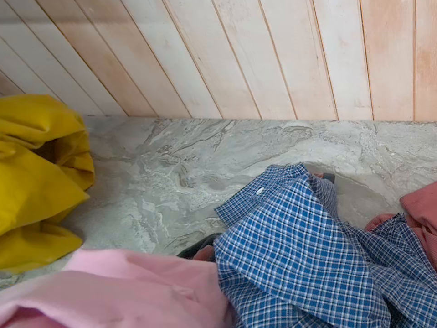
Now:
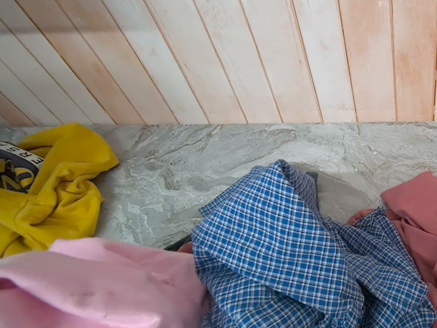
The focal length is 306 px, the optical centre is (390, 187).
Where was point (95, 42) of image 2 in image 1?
[107, 33]
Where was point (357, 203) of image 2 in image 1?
[375, 207]
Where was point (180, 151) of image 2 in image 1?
[194, 146]
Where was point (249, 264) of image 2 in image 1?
[275, 282]
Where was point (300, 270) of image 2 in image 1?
[328, 288]
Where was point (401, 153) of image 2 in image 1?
[420, 154]
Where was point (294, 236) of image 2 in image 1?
[322, 254]
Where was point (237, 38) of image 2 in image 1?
[253, 32]
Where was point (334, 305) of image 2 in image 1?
[363, 326]
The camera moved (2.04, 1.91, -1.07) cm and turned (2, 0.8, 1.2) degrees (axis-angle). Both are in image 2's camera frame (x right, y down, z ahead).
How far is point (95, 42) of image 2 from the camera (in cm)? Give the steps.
Match in image 1: (107, 33)
Lens distortion: small, but non-square pixels can throw off triangulation
Depth by eye ≈ 49.0 cm
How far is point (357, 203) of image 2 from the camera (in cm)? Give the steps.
Match in image 1: (375, 207)
Lens distortion: small
Without the rotation = (375, 207) rotated by (-2, -0.8, -1.2) degrees = (371, 218)
Disparity in y = 218 - 203 = 15 px
Pixels from centre = 218 - 187 = 31 px
Depth = (focal length * move down - pixels from centre * move ahead) / disparity = (306 * 1.91 - 31 * (-1.07)) / 15 = (584.46 - (-33.17)) / 15 = 617.63 / 15 = 41.2 cm
